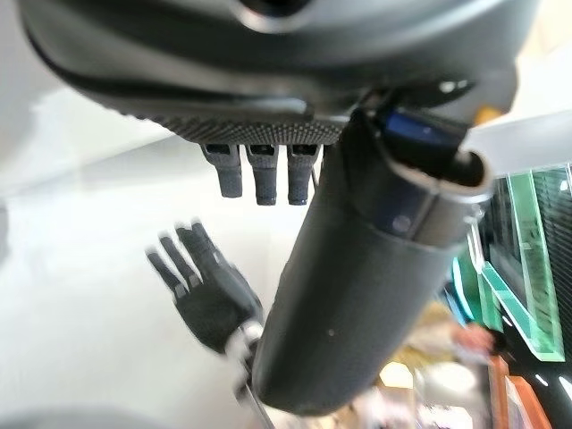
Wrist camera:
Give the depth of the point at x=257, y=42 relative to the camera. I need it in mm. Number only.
44
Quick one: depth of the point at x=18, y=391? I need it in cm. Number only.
21.6
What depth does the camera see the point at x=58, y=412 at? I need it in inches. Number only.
9.8
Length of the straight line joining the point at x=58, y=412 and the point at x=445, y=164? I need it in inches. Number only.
14.5
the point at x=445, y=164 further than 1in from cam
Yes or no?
yes
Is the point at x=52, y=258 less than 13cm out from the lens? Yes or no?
no
